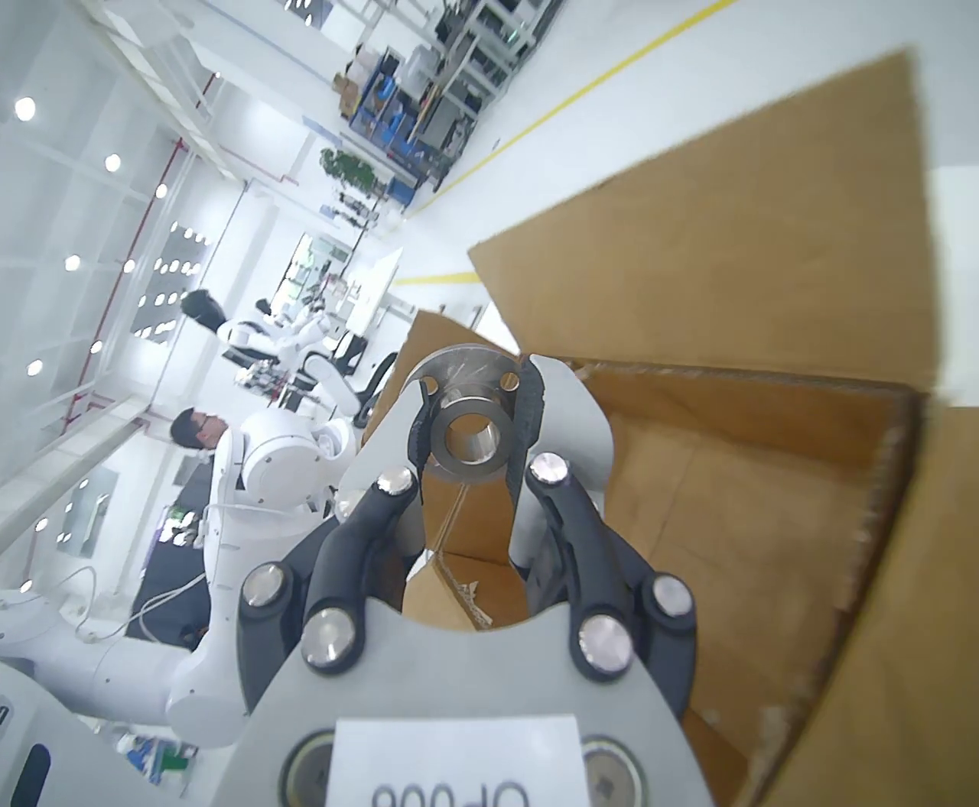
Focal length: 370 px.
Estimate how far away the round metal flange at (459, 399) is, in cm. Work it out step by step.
Physical span ≈ 4.8 cm
Edges: (452, 481), (465, 345)
Apparent span = √((465 - 452)² + (481 - 345)²) = 137 px
Depth = focal length · physical span / apparent span = 370 · 4.8 / 137 = 13.0 cm
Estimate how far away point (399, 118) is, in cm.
488.5
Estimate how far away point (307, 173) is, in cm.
610.5
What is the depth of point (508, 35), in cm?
368.7
